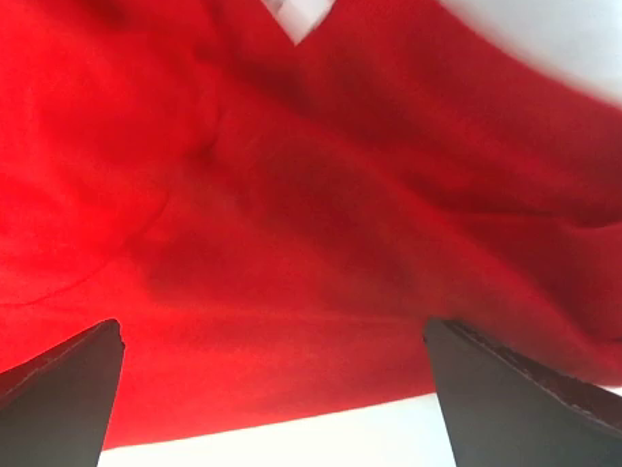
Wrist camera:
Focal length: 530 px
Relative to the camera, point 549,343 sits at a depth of 0.14 m.
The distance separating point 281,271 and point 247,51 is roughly 0.07 m.
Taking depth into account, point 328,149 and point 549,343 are 0.08 m apart.
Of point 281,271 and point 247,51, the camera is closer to point 247,51.
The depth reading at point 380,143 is 0.14 m.
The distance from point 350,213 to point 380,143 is 0.02 m.
